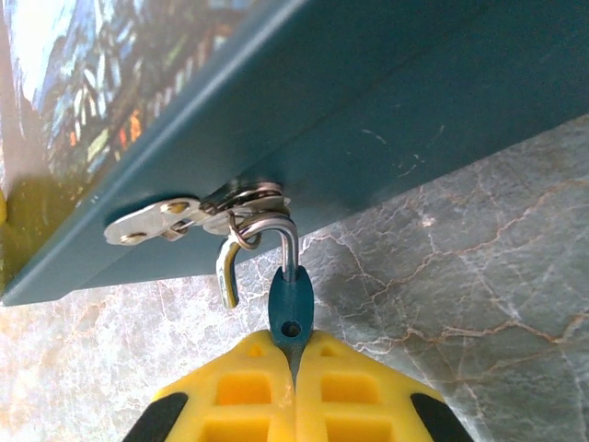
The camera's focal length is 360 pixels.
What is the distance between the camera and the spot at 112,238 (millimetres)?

It's roughly 66 mm from the lens.

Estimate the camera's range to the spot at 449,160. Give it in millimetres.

It's about 83 mm away.

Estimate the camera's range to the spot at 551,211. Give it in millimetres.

77 mm.

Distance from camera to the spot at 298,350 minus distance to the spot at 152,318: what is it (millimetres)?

Approximately -114 mm.

